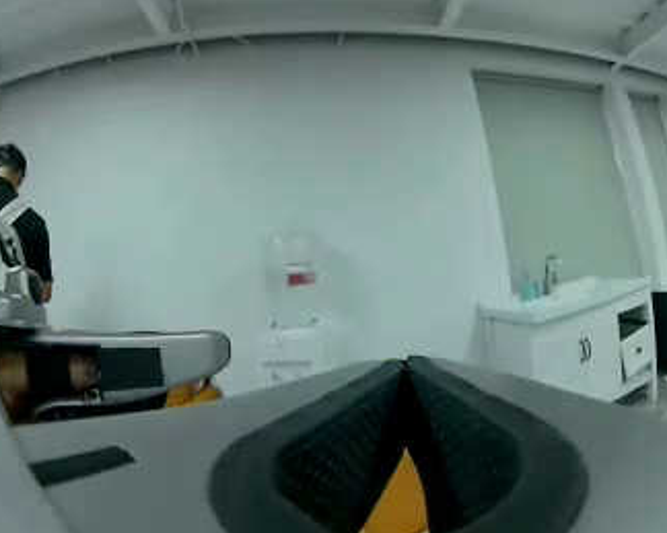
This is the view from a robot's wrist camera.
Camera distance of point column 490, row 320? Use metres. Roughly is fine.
1.5 meters
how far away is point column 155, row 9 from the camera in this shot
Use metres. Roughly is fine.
1.4 meters
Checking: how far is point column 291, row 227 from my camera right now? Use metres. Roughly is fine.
1.5 meters
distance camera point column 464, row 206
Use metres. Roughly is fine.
1.7 meters
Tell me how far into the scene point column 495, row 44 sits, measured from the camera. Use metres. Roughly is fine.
1.7 meters
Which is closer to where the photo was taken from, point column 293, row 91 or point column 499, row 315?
Point column 499, row 315
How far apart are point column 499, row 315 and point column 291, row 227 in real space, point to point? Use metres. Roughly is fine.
1.1 meters
